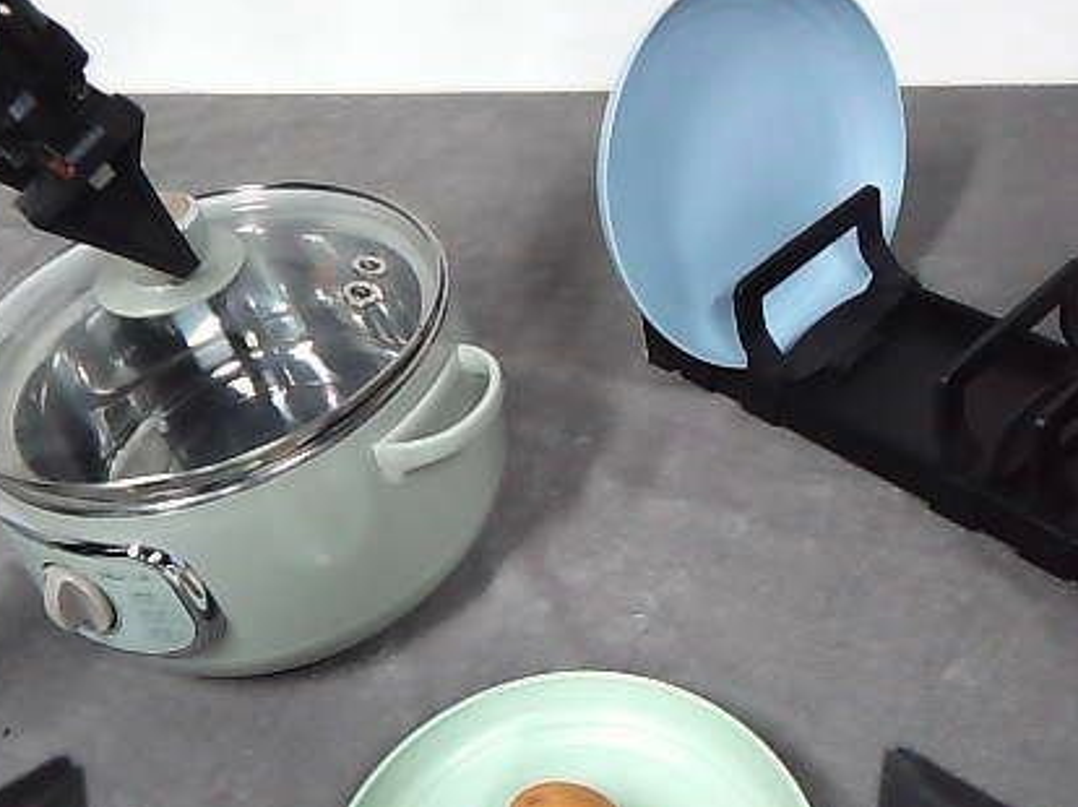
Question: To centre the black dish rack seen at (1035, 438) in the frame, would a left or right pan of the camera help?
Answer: right

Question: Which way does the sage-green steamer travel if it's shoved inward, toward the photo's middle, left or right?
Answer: right

